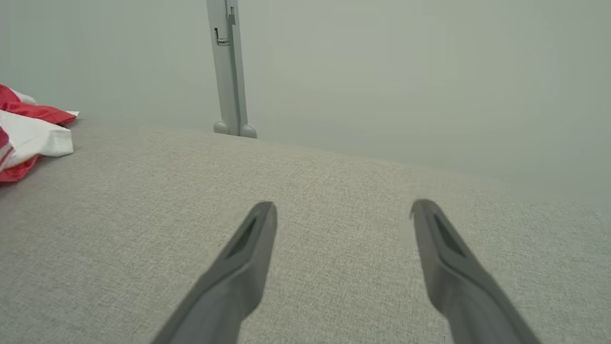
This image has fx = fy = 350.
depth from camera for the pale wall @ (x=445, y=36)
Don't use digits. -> Fifty-seven centimetres.
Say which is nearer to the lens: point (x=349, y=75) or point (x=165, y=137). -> Point (x=165, y=137).
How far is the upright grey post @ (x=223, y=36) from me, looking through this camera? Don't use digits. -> Seventy-two centimetres.
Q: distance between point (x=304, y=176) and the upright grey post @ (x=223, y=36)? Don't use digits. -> Forty-nine centimetres.
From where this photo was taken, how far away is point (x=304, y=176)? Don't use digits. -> Thirty-six centimetres.
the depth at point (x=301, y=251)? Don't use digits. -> Twenty-six centimetres.
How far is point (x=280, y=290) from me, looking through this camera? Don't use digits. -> Twenty-two centimetres.
